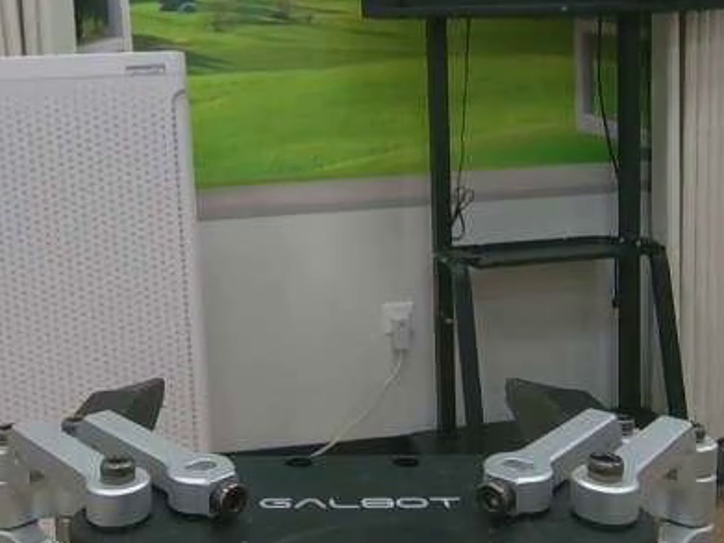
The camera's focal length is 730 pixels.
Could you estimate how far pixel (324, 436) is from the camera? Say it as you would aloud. Two hundred three centimetres
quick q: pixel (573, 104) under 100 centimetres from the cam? No
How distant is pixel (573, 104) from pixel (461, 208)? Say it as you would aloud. Forty-two centimetres
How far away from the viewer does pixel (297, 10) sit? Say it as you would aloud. One hundred eighty-one centimetres
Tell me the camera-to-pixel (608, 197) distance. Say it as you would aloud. Two hundred seven centimetres
